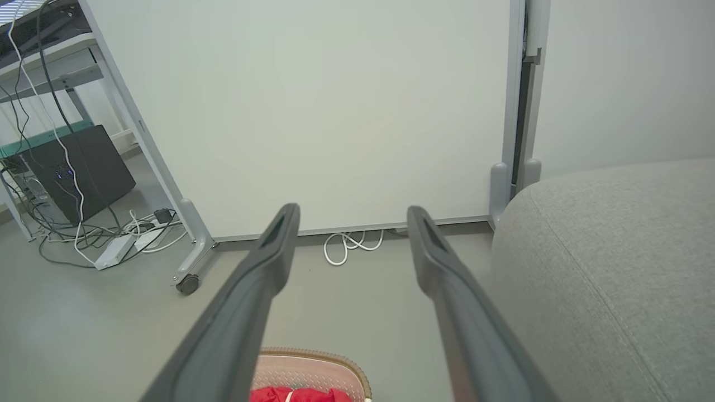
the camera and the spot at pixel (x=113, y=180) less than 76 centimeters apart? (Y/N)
N

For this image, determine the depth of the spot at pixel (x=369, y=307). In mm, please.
It's 691 millimeters away.

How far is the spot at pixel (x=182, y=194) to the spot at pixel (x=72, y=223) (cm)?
Somewhere around 118.6 centimeters.

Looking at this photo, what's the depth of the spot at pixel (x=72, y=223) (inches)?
Its depth is about 58.1 inches.

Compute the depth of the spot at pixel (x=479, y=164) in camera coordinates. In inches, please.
The camera is 28.2 inches from the spot at pixel (x=479, y=164).

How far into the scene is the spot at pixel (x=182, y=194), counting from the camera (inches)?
The camera is 35.3 inches from the spot at pixel (x=182, y=194).

